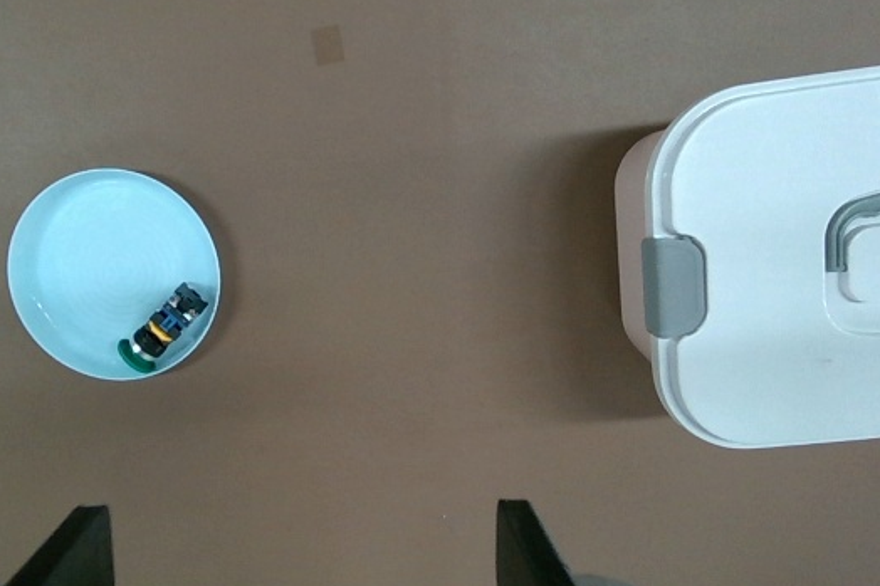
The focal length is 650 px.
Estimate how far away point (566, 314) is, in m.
0.567
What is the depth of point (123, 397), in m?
0.592
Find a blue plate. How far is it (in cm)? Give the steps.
Location: (103, 244)
Opposite edges: (9, 275), (219, 275)
Span in the image = 219 - 9 = 210 px
True span: about 18.5 cm
Distance = focal length * true span / span in the image = 650 * 18.5 / 210 = 57.3 cm
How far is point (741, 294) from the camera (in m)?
0.411
